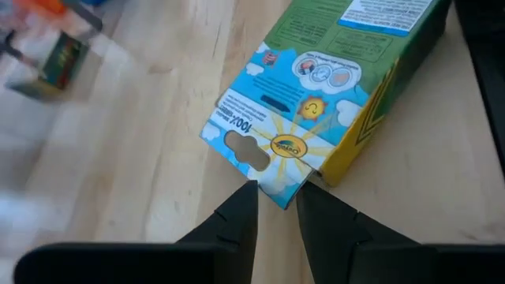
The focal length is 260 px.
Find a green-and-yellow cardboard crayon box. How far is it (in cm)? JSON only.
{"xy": [316, 87], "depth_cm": 11.0}
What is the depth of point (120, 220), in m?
0.183
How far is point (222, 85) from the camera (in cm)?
18.9
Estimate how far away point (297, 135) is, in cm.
10.7
